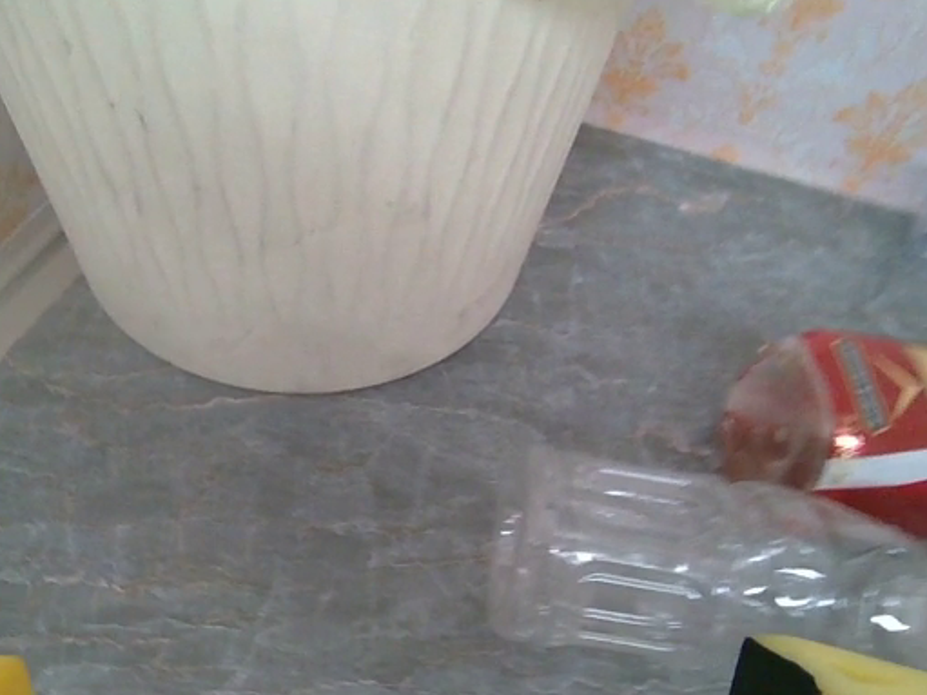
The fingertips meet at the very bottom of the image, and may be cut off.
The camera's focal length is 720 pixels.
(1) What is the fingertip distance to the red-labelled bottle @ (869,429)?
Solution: Around 0.213 m to the red-labelled bottle @ (869,429).
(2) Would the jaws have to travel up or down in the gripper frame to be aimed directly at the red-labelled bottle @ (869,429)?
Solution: Move down.
